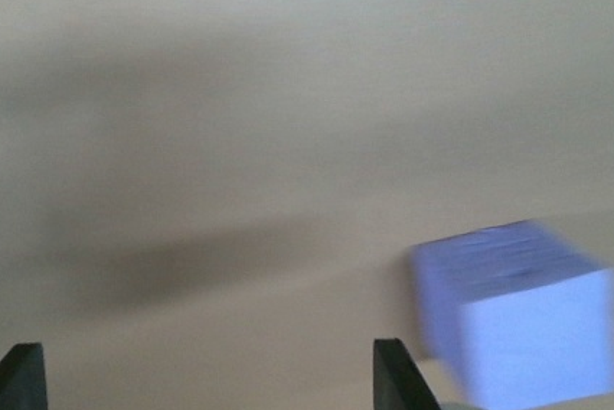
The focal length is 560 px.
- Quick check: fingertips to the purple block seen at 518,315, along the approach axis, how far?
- About 6.6 cm, forward only.
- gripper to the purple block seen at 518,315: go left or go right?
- The purple block seen at 518,315? right.
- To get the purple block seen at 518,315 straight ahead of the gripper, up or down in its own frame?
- The gripper should go down.
